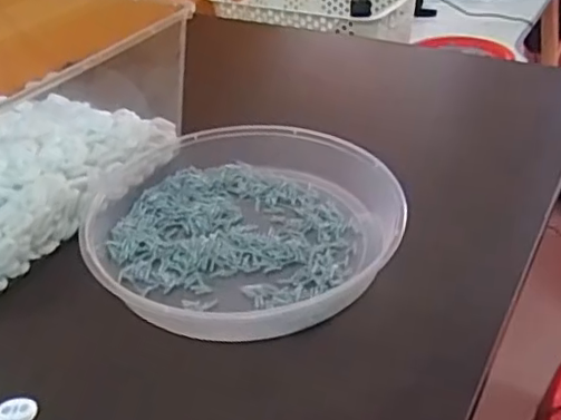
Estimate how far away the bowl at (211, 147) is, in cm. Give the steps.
Edge pixels: (79, 232), (405, 232)
Real span ≈ 24.8 cm
Span in pixels = 405 − 79 = 326 px
Focal length ≈ 660 px
Depth = focal length × real span ÷ span in pixels = 660 × 24.8 ÷ 326 = 50.2 cm
